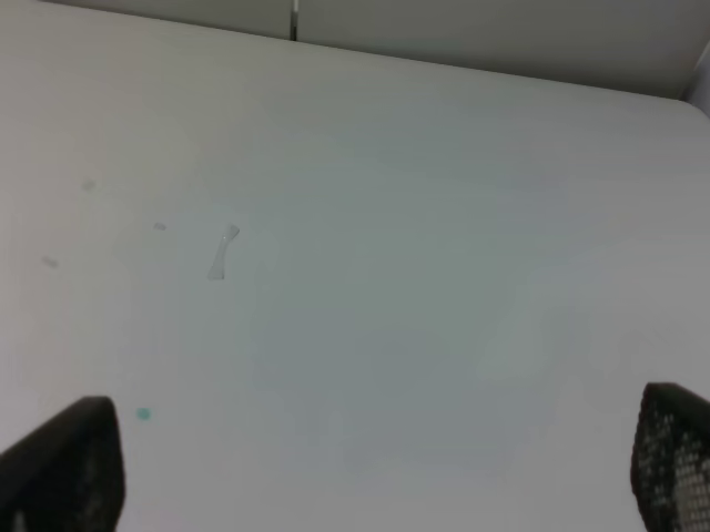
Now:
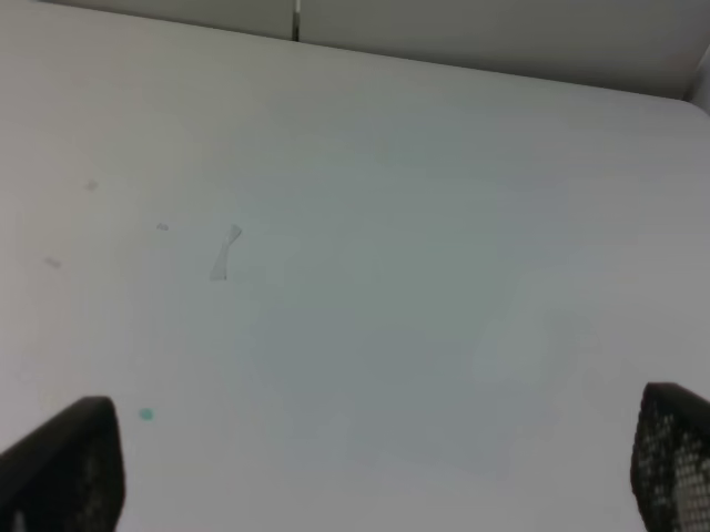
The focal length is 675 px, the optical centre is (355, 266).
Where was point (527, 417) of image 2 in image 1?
[527, 416]
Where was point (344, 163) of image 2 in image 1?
[343, 162]
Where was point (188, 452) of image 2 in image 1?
[186, 452]
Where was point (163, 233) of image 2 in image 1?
[161, 232]
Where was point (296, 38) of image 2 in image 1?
[294, 37]
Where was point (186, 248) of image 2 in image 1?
[184, 248]
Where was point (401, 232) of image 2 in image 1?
[399, 231]
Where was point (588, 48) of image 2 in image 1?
[587, 47]
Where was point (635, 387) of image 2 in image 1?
[635, 387]
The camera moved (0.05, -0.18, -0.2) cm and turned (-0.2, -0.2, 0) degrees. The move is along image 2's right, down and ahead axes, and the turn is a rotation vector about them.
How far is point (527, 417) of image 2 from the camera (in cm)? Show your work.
In image 1: (527, 416)
Lens distortion: small
With the camera's turn undone = (527, 416) rotated by (0.2, 0.2, 0) degrees = (529, 414)
Disparity in y = 414 - 417 = -3 px, too small to triangulate
Depth by eye: about 42.5 cm
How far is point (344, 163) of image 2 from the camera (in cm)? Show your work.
In image 1: (343, 162)
Lens distortion: small
With the camera's turn undone = (343, 162) rotated by (0.2, 0.2, 0) degrees = (345, 160)
Disparity in y = 160 - 163 = -3 px, too small to triangulate
Depth by eye: about 55.7 cm
